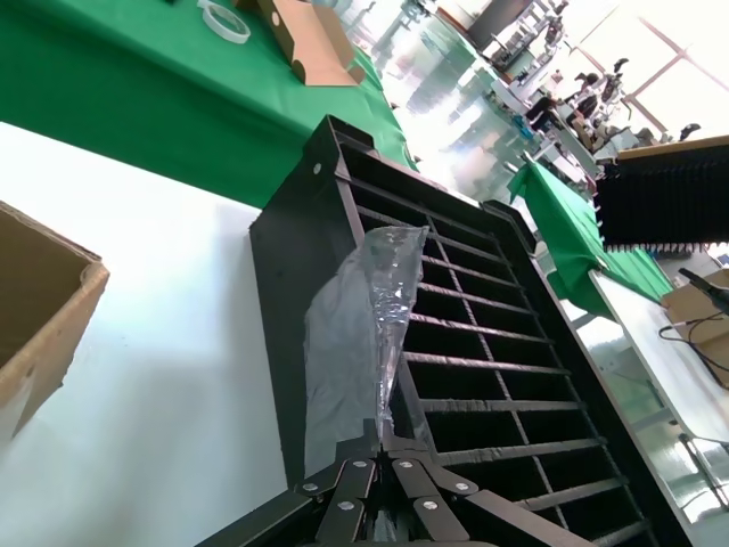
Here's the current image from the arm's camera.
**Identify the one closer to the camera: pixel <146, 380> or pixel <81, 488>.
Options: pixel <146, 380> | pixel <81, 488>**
pixel <81, 488>

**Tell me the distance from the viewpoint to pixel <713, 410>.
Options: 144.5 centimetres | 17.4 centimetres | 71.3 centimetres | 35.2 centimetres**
144.5 centimetres

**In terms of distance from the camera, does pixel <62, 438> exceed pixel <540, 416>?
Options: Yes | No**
No

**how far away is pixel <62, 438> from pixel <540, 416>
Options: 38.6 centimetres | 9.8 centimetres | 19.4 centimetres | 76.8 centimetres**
38.6 centimetres

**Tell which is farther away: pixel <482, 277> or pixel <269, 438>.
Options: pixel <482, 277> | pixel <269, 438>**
pixel <482, 277>

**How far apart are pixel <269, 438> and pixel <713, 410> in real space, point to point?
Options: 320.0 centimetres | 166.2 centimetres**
166.2 centimetres

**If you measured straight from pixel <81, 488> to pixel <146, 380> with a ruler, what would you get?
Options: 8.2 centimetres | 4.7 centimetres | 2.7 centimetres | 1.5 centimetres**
8.2 centimetres

